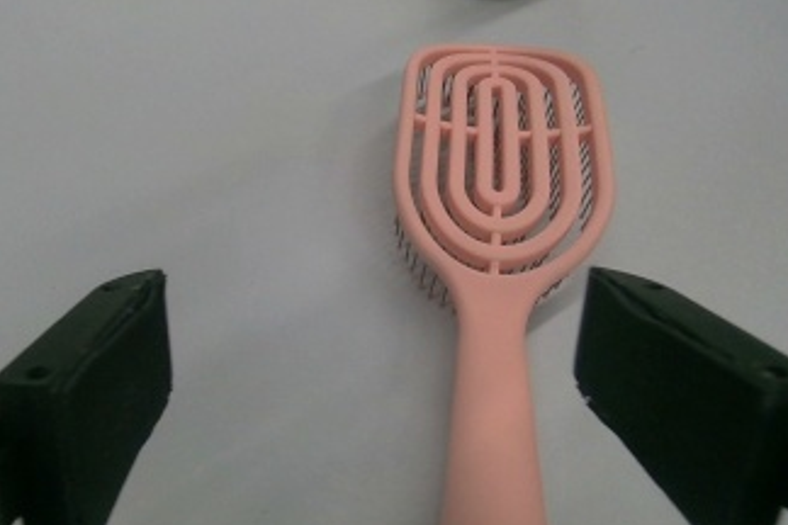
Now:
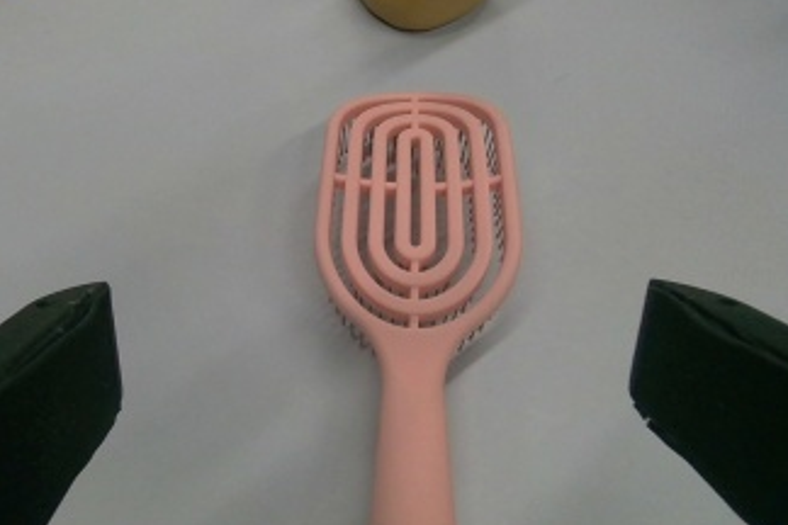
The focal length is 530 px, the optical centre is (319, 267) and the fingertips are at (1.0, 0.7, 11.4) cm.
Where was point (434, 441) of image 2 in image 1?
[518, 387]
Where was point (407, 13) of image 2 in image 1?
out of view
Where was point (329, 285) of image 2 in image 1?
[409, 226]
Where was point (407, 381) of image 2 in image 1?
[487, 326]
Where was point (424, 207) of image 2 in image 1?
[507, 154]
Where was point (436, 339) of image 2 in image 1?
[518, 286]
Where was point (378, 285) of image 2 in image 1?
[458, 228]
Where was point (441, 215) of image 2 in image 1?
[525, 162]
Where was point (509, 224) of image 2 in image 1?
[599, 175]
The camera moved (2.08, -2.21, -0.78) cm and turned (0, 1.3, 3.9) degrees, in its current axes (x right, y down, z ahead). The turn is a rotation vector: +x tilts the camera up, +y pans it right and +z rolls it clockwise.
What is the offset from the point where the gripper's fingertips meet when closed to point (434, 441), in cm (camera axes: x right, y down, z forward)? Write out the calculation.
Same point in image 1: (518, 387)
Lens distortion: small
Corrected for the turn = (518, 387) rotated by (0, -1.3, -3.9) degrees = (512, 373)
Shift in x = 512 − 434 = 78 px
Pixels from centre = 512 − 319 = 193 px
Depth = (focal length × move right − pixels from centre × move ahead) / shift = (530 × 2.08 − 193 × (-0.78)) / 78 = (1102.4 − (-150.54)) / 78 = 1252.94 / 78 = 16.1 cm
Right of the camera = (x − centre x) × depth / focal length = (434 − 319) × 16.1 / 530 = 3.5 cm
Down from the camera = (y − centre y) × depth / focal length = (441 − 267) × 16.1 / 530 = 5.3 cm
Offset = (right, down, depth) − fingertips = (3.5, 5.3, 16.1) − (1.0, 0.7, 11.4) = (2.5, 4.6, 4.7) cm
Between the fingers? no
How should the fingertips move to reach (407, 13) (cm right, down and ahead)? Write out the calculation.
Same point in image 1: out of view, so can't triangulate
Depth ≈ 28.2 cm
Right of the camera ≈ 4.7 cm
Down from the camera ≈ -13.7 cm
Offset = (right, down, depth) − fingertips = (4.7, -13.7, 28.2) − (1.0, 0.7, 11.4) = (3.7, -14.4, 16.8) cm
Between the fingers? no
